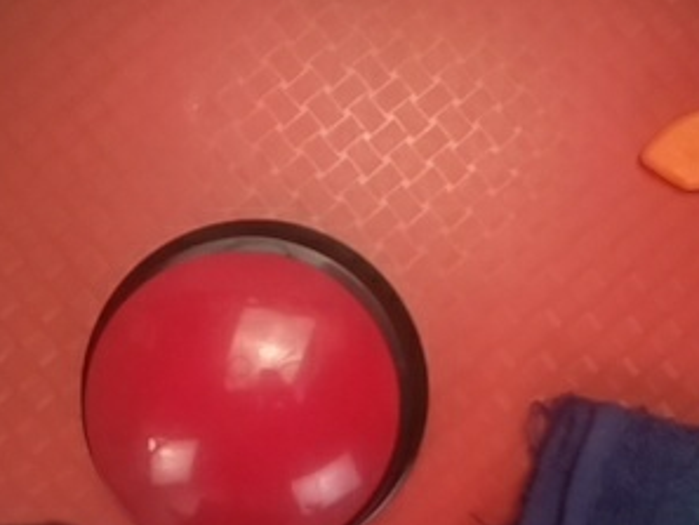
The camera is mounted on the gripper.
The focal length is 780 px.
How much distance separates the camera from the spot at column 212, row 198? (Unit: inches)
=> around 8.4 inches
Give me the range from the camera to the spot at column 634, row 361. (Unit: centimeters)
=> around 20.7 centimeters
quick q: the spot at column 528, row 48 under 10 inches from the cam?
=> yep
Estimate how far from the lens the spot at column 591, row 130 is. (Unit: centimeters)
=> around 21.1 centimeters
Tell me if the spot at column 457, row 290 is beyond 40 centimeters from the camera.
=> nope
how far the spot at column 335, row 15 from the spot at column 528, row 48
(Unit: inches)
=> around 2.1 inches
